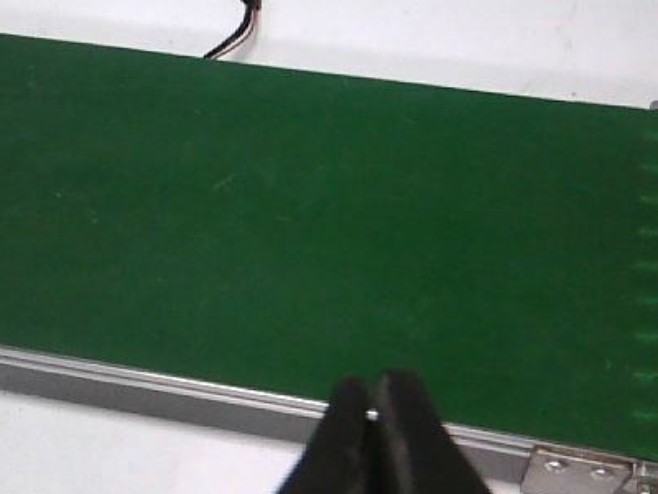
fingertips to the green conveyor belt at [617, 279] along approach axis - 18.4 cm
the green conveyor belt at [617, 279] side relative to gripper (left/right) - Right
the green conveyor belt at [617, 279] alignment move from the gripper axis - 8.8 cm to the right and 5.9 cm down
